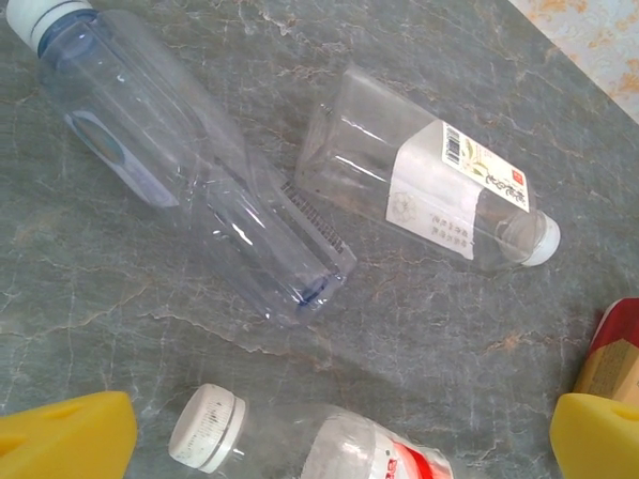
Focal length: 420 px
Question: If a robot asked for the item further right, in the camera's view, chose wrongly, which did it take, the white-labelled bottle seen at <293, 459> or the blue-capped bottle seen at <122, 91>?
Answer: the blue-capped bottle

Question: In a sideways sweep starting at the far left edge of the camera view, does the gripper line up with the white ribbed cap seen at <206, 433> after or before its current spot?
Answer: before

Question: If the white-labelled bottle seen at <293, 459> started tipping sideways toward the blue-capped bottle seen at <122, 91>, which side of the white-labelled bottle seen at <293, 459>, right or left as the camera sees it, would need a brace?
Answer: left

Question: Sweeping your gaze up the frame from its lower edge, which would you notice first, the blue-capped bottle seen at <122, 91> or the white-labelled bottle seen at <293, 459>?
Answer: the white-labelled bottle

